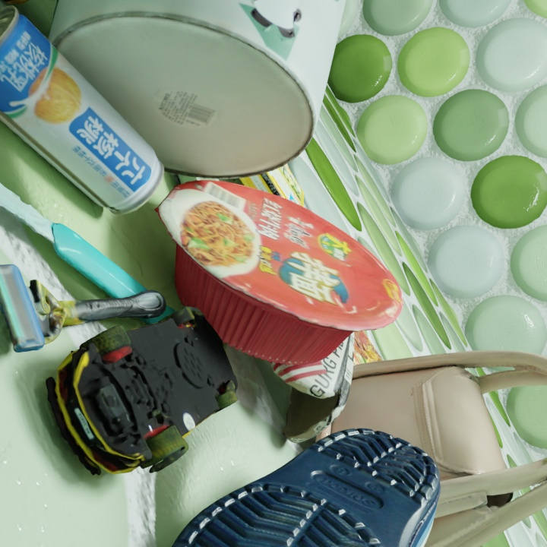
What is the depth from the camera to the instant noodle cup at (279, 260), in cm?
52.5
